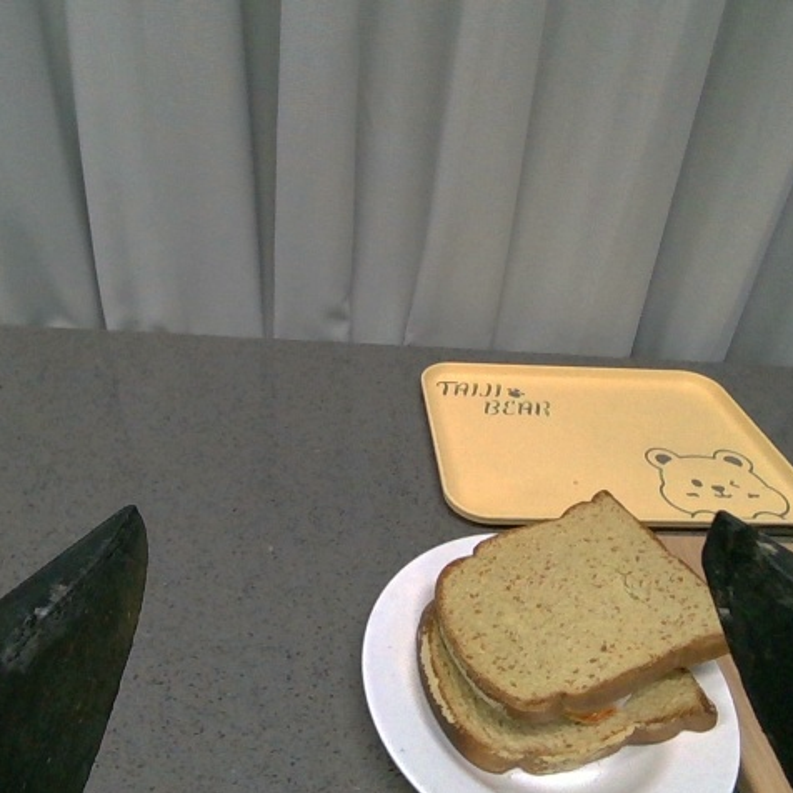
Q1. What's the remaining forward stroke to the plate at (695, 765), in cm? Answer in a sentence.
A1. The fingertips would draw level with the plate at (695, 765) after a forward move of 11.7 cm.

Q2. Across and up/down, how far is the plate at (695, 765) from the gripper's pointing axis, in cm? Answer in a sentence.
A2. The in-plane displacement from the gripper axis to the plate at (695, 765) amounts to 15.8 cm right and 25.2 cm down.

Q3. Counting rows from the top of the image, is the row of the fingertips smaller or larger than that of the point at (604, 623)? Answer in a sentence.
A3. The row number is smaller for the fingertips.

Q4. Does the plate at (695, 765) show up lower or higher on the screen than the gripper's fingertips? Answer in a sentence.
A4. In the 2D image, the plate at (695, 765) appears lower than the gripper's fingertips.

